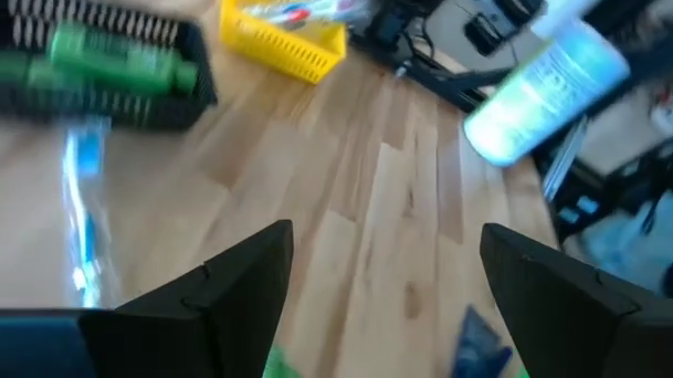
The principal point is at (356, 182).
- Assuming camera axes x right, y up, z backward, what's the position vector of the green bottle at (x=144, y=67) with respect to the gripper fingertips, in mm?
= -181, 111, -177
